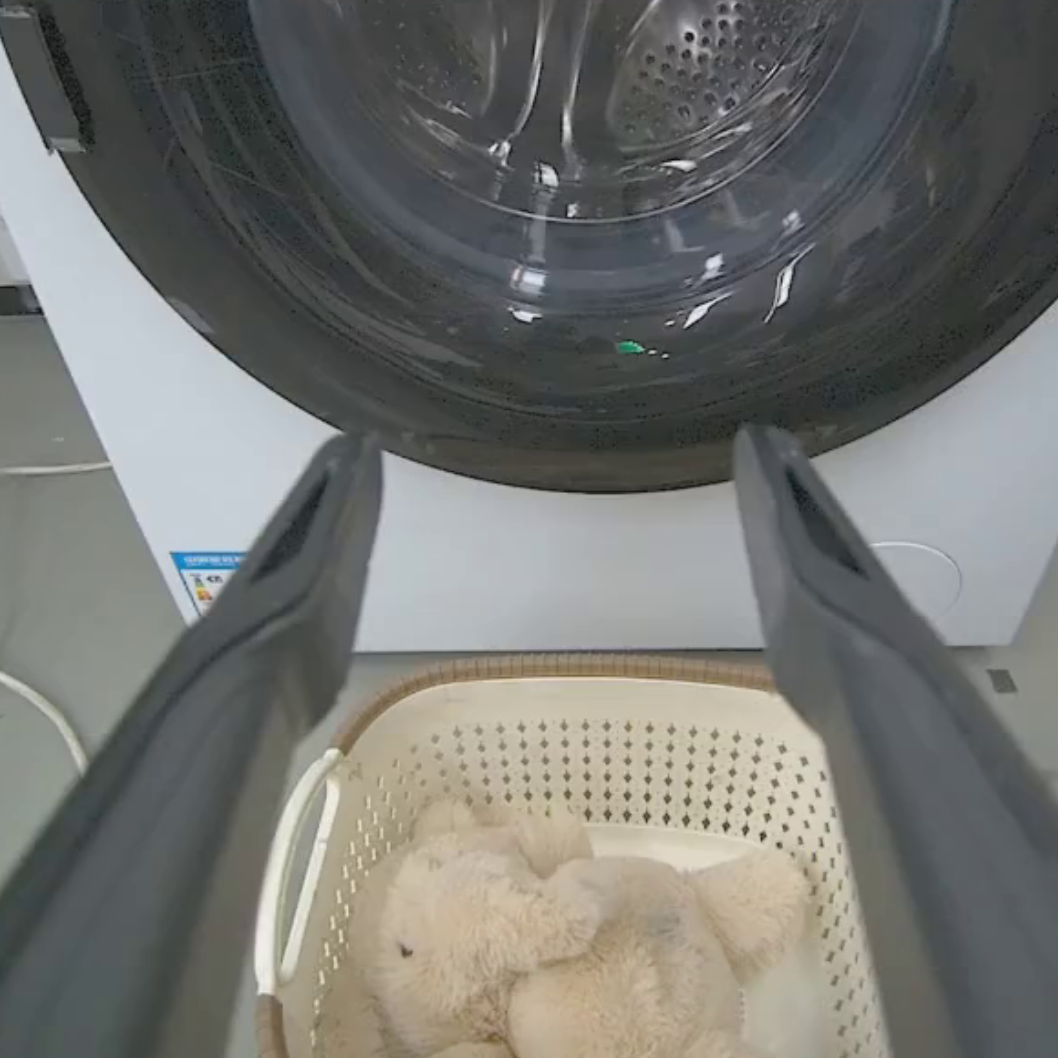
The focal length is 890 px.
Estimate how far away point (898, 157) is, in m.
0.420
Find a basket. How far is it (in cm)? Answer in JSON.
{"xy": [666, 748], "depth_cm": 53.1}
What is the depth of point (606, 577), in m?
0.604
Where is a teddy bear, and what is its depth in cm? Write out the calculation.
Pixel: (577, 958)
Edge pixels: (359, 934), (741, 980)
Size in pixels = √((741 − 359)² + (980 − 934)²) = 385 px
Actual size ≈ 19.1 cm
Distance = focal length × actual size ÷ size in pixels = 890 × 19.1 ÷ 385 = 44.2 cm
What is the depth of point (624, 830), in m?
0.558
